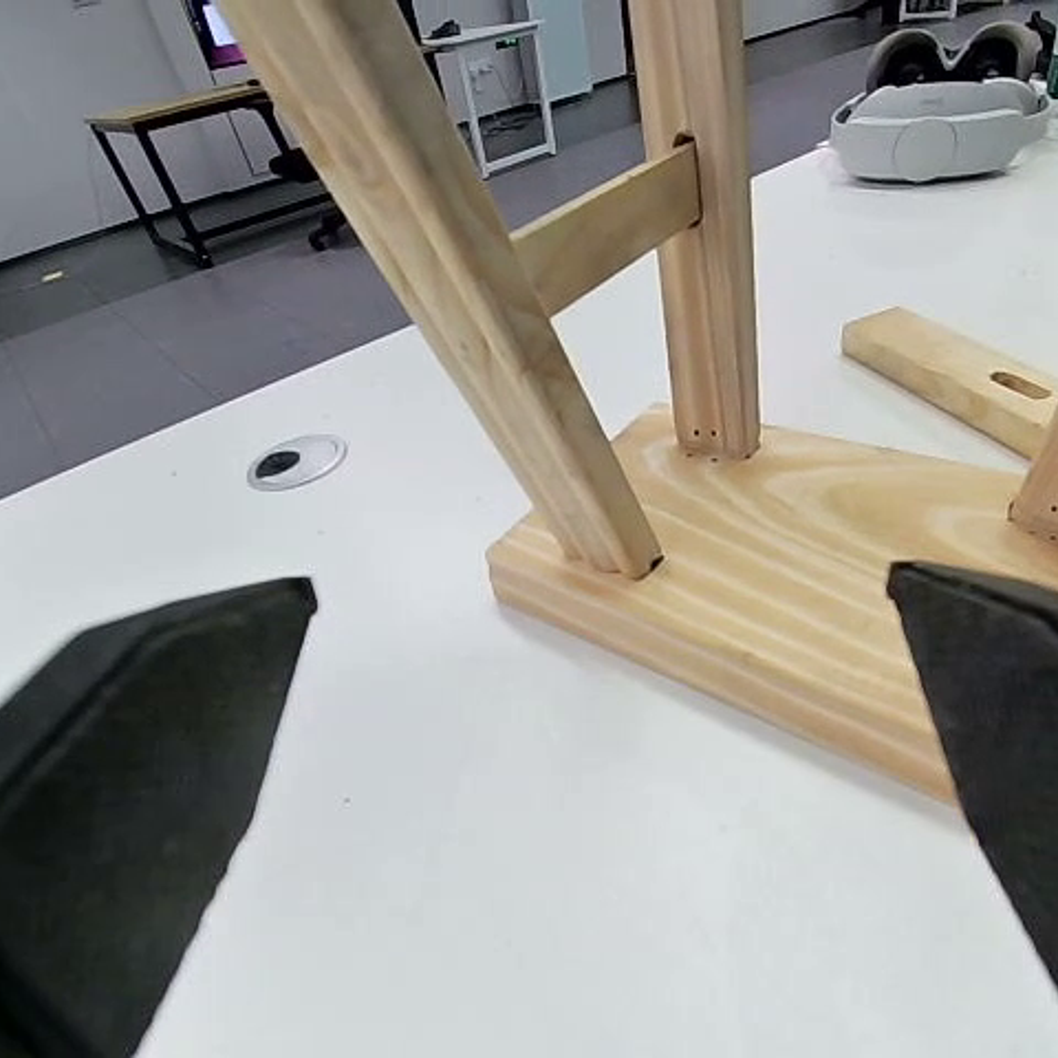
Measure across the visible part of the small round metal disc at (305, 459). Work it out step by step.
True size ≈ 5.7 cm
Opposite edges: (247, 479), (344, 447)
Size in pixels = √((344 - 247)² + (479 - 447)²) = 102 px
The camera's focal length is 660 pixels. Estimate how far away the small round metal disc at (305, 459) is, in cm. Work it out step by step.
Distance = focal length × true size / size in pixels = 660 × 5.7 / 102 = 36.9 cm
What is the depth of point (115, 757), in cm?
6.0
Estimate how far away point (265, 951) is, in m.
0.190
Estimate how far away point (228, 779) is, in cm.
7.6
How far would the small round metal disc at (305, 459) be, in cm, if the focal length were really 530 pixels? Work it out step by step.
Distance = focal length × true size / size in pixels = 530 × 5.7 / 102 = 29.6 cm
